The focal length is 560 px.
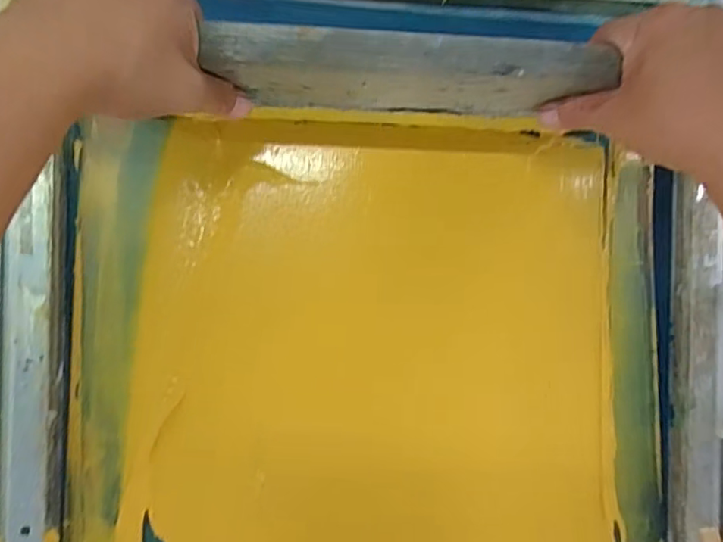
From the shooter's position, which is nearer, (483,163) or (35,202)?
(35,202)

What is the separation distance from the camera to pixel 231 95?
0.342m

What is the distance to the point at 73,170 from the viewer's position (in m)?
0.410

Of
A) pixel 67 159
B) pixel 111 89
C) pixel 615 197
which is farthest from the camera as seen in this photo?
pixel 615 197

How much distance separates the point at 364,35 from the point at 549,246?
0.229 m

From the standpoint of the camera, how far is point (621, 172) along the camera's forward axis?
44.9 centimetres

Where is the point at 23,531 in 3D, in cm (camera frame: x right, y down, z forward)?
(-23.4, 18.0, 38.6)

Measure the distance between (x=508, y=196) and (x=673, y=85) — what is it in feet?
0.555

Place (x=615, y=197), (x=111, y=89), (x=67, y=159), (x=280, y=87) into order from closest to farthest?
(x=111, y=89)
(x=280, y=87)
(x=67, y=159)
(x=615, y=197)

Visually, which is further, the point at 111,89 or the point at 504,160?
the point at 504,160

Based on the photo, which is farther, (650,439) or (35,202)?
(650,439)

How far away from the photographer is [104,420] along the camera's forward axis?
41.5 centimetres

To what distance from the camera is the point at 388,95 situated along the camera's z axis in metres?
0.363

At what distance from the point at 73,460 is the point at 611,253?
0.443 m

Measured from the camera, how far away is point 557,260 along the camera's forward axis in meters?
0.446

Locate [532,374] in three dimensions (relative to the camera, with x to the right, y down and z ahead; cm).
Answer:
(14.0, 8.5, 45.9)

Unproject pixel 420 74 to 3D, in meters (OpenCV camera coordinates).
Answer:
(0.035, -0.117, 0.331)

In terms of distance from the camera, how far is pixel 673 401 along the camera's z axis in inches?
17.63

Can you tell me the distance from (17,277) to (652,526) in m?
0.520

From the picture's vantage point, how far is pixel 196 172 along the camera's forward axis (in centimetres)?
41.9

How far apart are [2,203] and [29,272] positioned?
18.8 centimetres

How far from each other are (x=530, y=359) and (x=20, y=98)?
38.9 centimetres

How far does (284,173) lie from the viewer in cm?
42.6
